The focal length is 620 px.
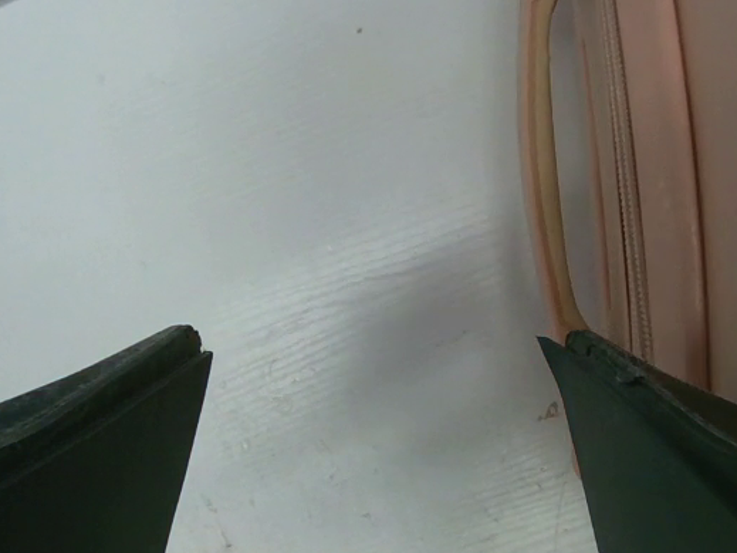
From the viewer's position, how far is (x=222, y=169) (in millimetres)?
295

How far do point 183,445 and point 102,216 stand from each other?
196 millimetres

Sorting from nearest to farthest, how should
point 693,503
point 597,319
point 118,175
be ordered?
point 693,503 → point 597,319 → point 118,175

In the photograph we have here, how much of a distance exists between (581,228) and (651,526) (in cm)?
19.6

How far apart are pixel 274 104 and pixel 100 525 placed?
227 mm

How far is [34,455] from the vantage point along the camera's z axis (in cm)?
8.4

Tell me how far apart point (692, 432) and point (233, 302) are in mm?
236

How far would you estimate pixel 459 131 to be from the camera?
283 mm

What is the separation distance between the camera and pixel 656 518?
9.1 centimetres

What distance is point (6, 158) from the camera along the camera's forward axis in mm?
308

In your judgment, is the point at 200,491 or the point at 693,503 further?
the point at 200,491

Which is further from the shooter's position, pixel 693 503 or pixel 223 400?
pixel 223 400

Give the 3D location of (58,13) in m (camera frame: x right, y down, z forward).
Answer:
(-0.152, -0.130, 0.307)

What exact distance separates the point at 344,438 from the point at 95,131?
19.0 cm

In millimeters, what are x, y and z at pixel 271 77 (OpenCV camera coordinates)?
(-46, -95, 293)

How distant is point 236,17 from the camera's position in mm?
297

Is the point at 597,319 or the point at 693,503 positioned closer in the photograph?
the point at 693,503

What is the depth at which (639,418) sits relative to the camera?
0.097 meters

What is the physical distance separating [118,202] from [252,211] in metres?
0.066

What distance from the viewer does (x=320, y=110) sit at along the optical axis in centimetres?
29.0

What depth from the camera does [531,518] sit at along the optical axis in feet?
0.891

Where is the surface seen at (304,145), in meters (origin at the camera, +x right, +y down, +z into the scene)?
(-0.030, -0.061, 0.290)

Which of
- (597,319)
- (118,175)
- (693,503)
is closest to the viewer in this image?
(693,503)
